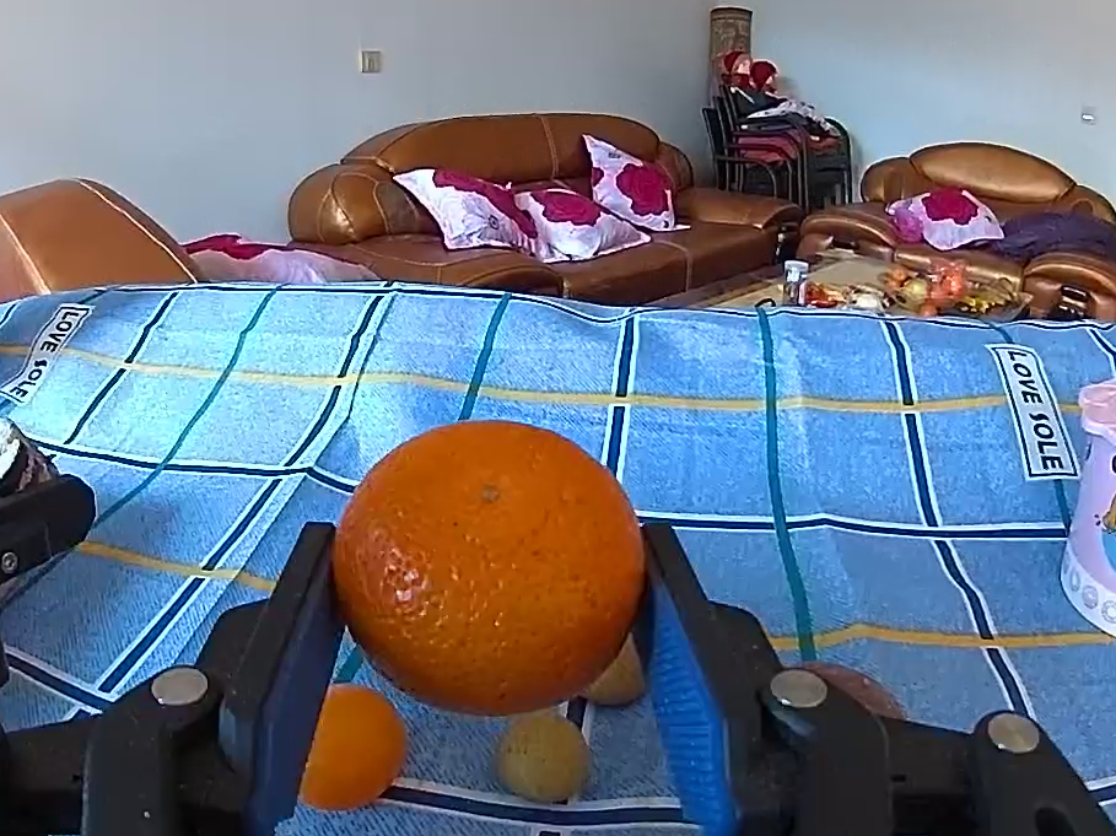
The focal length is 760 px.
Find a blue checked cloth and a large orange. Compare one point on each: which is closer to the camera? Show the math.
Blue checked cloth: pixel (842, 459), depth ~ 33.4 cm
Large orange: pixel (489, 566), depth ~ 9.7 cm
Comparison: 9.7 < 33.4
Closer: large orange
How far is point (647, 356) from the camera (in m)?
0.396
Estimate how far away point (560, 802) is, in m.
0.181
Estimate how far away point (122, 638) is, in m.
0.243
